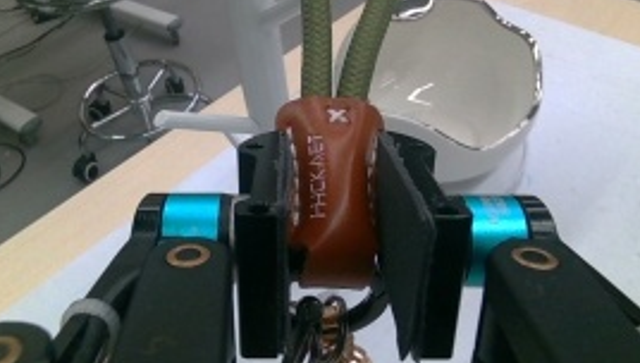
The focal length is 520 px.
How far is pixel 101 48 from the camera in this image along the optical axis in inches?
65.58

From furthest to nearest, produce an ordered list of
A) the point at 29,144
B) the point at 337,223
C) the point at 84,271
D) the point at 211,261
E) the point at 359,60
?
the point at 29,144, the point at 84,271, the point at 359,60, the point at 337,223, the point at 211,261

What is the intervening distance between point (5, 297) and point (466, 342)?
11.62 inches

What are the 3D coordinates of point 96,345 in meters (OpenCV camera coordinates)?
(-0.029, 0.021, 0.066)

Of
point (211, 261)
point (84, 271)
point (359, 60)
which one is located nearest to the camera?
point (211, 261)

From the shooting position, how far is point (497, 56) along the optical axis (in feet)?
1.184

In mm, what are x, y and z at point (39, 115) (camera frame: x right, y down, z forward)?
(-815, -191, 1445)

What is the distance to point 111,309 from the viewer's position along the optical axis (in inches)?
2.82

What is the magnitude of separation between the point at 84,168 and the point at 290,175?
1274 mm

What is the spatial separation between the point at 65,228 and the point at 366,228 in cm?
33.7

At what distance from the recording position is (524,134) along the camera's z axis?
32.6 cm

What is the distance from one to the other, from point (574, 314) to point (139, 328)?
0.171 feet

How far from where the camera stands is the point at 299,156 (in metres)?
0.112

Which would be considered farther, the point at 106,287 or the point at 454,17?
the point at 454,17

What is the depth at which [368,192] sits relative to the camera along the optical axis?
108mm

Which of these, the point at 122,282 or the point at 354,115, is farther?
the point at 354,115

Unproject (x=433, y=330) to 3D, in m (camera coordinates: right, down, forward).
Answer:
(0.018, 0.024, 0.084)

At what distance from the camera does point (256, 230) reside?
81mm

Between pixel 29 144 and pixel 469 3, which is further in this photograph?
pixel 29 144

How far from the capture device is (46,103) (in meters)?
1.478

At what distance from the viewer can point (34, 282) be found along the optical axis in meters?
0.341

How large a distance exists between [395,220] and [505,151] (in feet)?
0.830

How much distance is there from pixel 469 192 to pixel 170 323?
32.4cm
